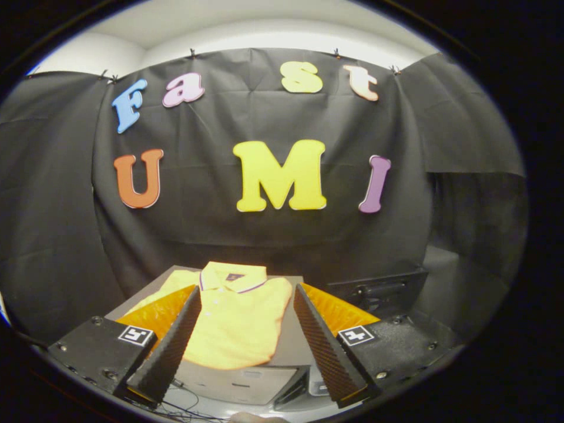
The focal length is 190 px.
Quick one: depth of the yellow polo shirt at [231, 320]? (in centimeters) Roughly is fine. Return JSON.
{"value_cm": 25}

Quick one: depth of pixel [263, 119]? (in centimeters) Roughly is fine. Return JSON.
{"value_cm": 67}

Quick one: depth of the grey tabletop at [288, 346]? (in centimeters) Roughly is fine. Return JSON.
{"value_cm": 21}

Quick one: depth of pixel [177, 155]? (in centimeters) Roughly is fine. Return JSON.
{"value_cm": 67}

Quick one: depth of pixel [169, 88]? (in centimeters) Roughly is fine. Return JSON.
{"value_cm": 58}

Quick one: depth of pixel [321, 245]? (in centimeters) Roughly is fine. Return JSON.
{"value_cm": 80}

